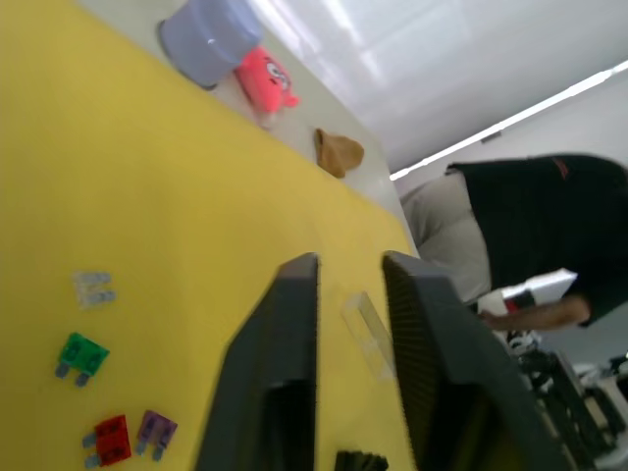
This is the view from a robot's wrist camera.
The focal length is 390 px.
the point at (225, 21) depth beyond the point at (112, 327) (inches) ... 6.1
the point at (280, 115) camera distance (inches) ... 20.0
depth of the point at (58, 364) (inches) ... 6.5
farthest of the point at (15, 288) and the point at (175, 431) ... point at (175, 431)
the point at (95, 414) depth (inches) ... 6.7
estimated 3D distance, the point at (58, 364) to the point at (280, 115) (inches) ... 16.1
